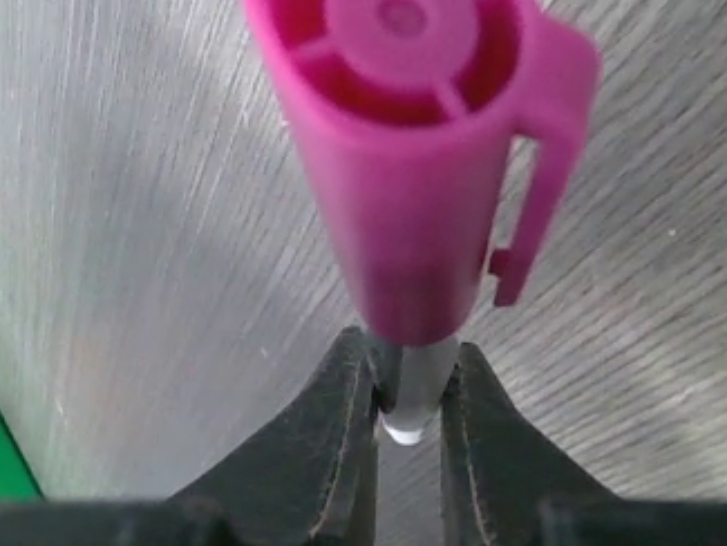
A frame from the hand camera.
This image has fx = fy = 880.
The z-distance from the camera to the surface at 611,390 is 16.6 centimetres.
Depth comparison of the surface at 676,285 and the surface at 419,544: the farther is the surface at 419,544.
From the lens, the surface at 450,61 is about 5.7 centimetres away.
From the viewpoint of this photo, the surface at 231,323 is 28.7 centimetres away.
